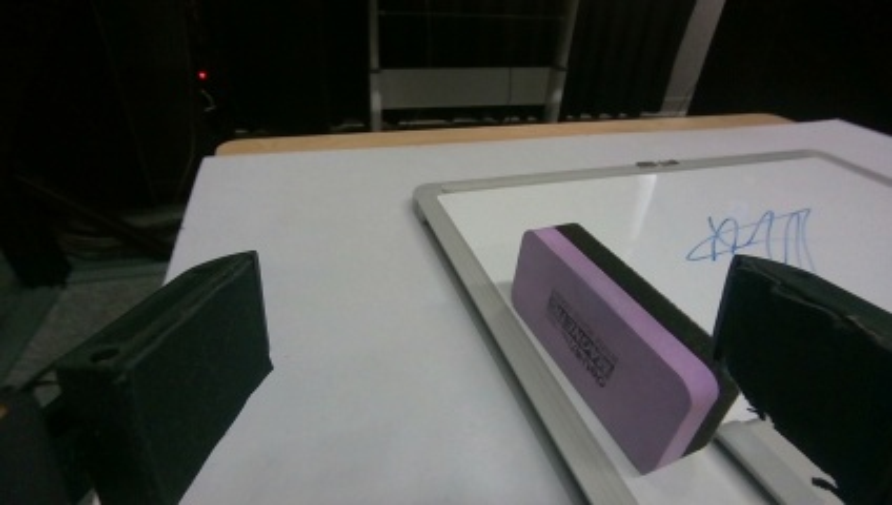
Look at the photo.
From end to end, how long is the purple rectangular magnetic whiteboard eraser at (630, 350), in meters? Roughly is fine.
My estimate is 0.11 meters.
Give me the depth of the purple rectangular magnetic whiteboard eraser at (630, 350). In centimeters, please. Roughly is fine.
Roughly 17 centimeters from the viewpoint.
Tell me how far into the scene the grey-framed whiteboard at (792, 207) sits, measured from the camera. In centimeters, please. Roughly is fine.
Somewhere near 38 centimeters.
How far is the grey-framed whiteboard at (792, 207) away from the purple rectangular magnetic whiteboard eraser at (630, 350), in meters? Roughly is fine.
approx 0.31 meters
